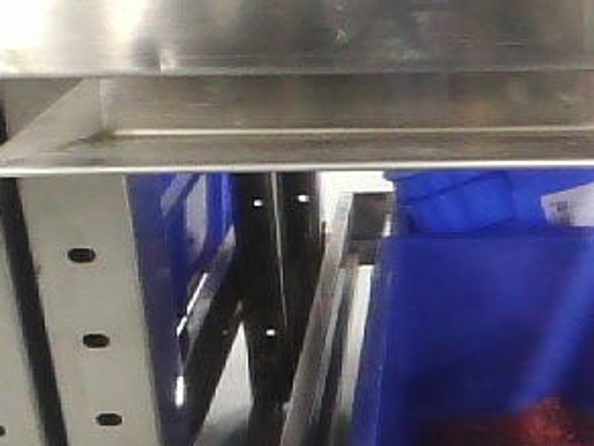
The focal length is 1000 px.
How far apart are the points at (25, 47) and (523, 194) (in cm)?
68.1
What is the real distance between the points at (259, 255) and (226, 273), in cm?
8.4
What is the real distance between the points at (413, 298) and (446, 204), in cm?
9.1
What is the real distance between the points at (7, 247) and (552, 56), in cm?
30.2
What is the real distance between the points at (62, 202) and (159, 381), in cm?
10.9
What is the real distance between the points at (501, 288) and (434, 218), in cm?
9.1
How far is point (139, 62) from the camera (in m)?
0.29
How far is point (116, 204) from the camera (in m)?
0.46
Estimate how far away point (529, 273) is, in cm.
90.7
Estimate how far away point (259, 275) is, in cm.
128.4
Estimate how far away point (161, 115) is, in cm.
32.4
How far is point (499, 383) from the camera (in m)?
0.93
